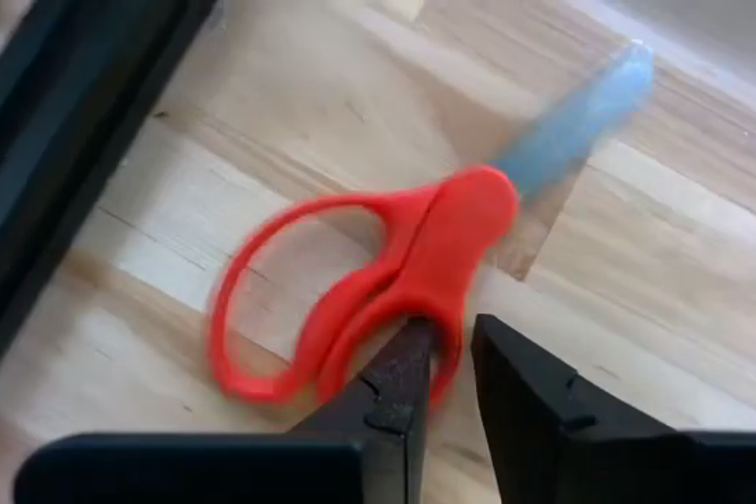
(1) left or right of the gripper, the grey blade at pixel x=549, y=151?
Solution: I'd say right.
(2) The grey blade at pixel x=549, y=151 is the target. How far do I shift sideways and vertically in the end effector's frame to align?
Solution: Shift 22 mm to the right and 42 mm up.
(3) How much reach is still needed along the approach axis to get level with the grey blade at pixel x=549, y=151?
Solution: 11 mm more.
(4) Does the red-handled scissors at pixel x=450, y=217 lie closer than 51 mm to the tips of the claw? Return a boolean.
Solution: true
